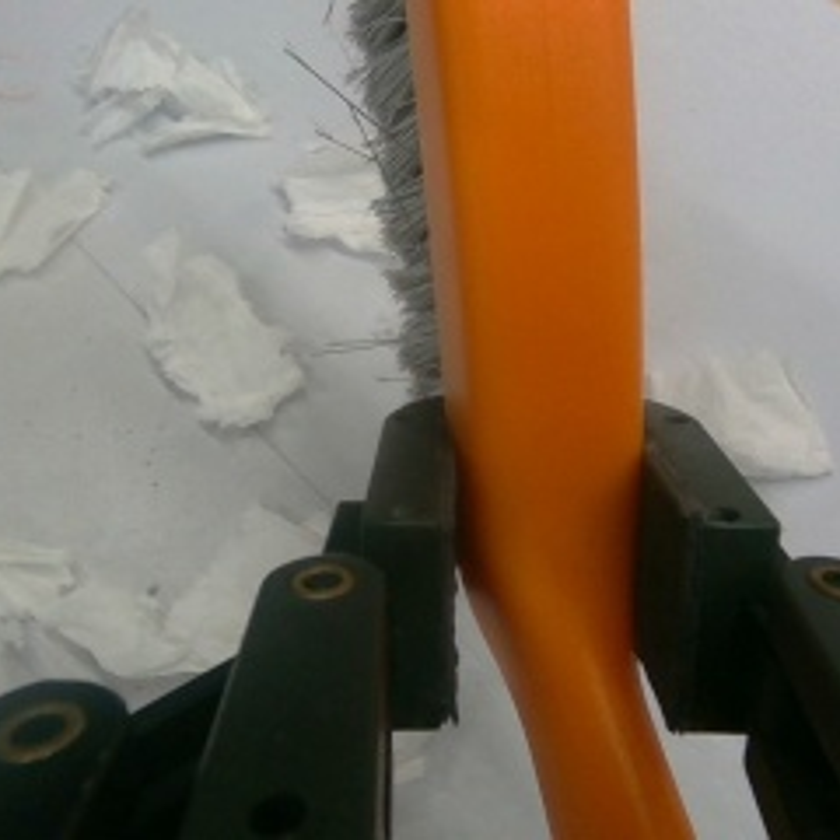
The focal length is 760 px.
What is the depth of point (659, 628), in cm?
8.3
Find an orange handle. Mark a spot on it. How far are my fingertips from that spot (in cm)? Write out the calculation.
Where the fingertips would meet: at (527, 463), depth ≈ 11.2 cm
Orange handle: at (523, 61), depth ≈ 7.9 cm
Forward = object depth − fingertip depth = 7.9 − 11.2 = -3.3 cm
Right of the fingertips ≈ -0.3 cm
Down from the fingertips ≈ -4.4 cm
Straight-line distance = √(forward² + right² + down²) = √((-3.3)² + (-0.3)² + (-4.4)²) = 5.5 cm
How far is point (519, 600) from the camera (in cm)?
9.1
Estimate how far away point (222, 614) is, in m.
0.176
